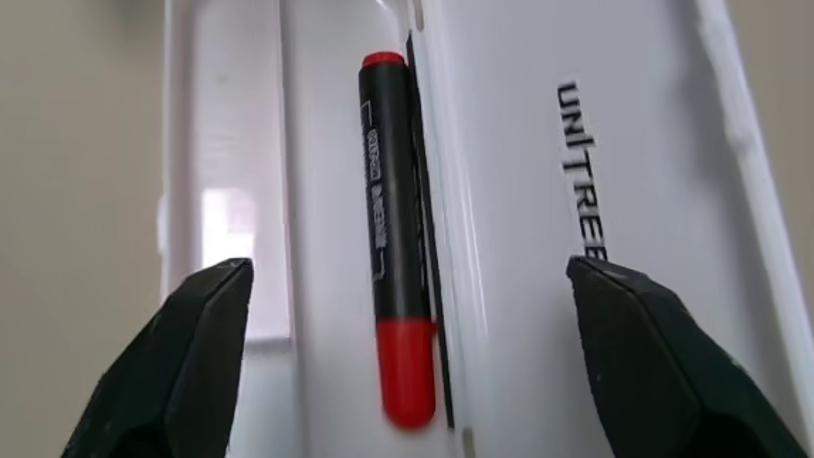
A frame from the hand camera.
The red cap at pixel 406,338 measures 1.6 cm across.
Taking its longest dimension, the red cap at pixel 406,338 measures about 3.3 cm.
